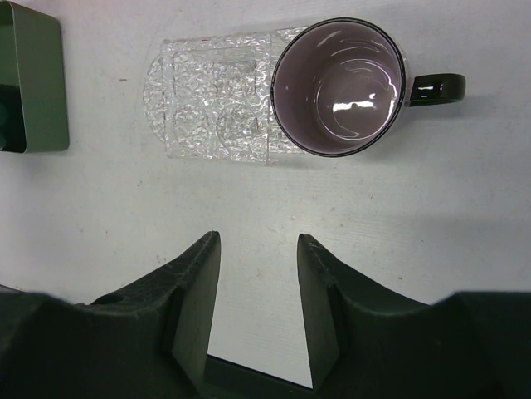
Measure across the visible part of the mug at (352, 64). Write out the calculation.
Physical size: about 7.9 cm
Endpoints: (330, 20), (386, 130)
Size in the image = sqrt((386 - 330)^2 + (130 - 20)^2) = 123 px
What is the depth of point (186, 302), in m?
0.082
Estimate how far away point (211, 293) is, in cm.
12.5
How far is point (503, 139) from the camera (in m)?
0.252
